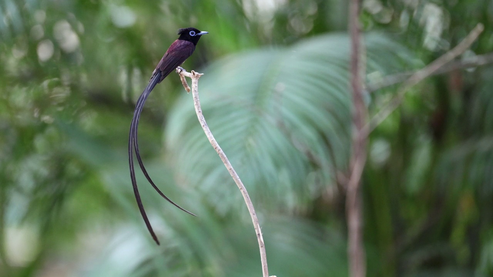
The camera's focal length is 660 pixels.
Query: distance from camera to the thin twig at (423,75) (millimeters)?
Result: 1838 millimeters
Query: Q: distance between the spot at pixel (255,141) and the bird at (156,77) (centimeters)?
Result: 119.4 centimeters
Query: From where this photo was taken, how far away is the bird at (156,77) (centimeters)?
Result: 89.1 centimeters
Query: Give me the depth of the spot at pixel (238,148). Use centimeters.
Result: 204.5 centimeters
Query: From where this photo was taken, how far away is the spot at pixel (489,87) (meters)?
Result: 2.630 meters
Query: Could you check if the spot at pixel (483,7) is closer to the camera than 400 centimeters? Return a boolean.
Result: True
